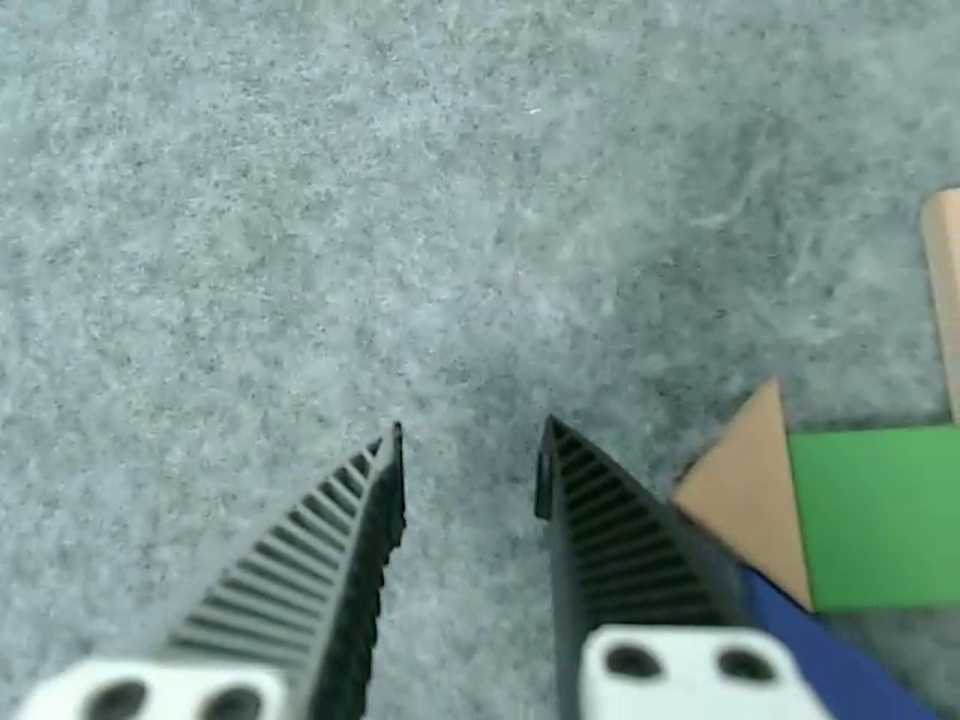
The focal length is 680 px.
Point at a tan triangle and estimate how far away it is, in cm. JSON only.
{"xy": [738, 491], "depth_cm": 14.1}
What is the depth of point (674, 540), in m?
0.098
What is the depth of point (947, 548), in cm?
13.5
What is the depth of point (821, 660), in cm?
13.3
